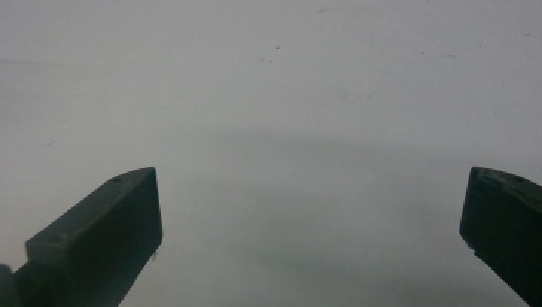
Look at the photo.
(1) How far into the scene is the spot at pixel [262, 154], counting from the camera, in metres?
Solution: 0.154
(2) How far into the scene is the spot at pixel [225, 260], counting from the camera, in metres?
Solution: 0.131
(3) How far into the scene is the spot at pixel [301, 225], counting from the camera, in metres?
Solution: 0.134
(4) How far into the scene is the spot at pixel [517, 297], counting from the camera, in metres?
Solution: 0.110
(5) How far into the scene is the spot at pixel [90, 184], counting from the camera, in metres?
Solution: 0.159
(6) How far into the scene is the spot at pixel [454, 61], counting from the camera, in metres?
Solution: 0.167
